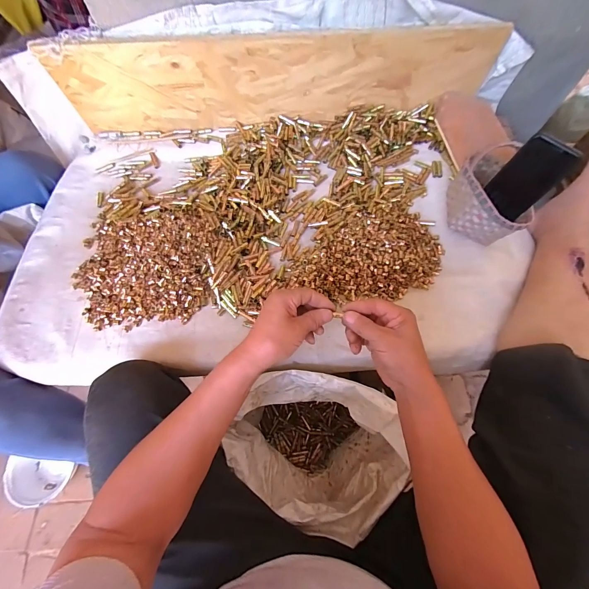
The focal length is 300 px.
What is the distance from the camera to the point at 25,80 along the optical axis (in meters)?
0.652

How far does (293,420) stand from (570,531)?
1.757 feet

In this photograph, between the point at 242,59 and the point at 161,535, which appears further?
the point at 242,59

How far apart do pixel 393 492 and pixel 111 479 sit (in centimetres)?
37.1

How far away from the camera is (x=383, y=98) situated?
0.679m

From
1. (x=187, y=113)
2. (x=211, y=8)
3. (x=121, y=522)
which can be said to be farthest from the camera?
(x=187, y=113)

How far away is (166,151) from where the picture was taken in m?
0.716

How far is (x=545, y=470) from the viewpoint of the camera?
1.142ft

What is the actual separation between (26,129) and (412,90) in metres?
1.111

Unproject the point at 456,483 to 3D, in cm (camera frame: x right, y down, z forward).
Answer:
(17.7, 20.7, 32.4)

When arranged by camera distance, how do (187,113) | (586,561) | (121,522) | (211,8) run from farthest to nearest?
(187,113), (211,8), (586,561), (121,522)

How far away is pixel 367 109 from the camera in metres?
0.694

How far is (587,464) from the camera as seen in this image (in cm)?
33.5

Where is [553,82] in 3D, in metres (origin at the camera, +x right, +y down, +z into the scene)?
(0.589, -0.482, 0.673)

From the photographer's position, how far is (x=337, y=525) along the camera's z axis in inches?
19.10

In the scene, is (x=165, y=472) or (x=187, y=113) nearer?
(x=165, y=472)

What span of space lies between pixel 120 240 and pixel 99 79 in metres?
0.339

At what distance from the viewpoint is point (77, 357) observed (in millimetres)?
504

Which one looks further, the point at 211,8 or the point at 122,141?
the point at 122,141

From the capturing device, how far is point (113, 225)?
1.986 ft

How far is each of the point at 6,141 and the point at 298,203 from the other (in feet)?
2.901

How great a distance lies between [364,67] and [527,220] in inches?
17.35

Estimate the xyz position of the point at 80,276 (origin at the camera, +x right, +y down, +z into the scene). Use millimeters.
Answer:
(-410, -35, 566)
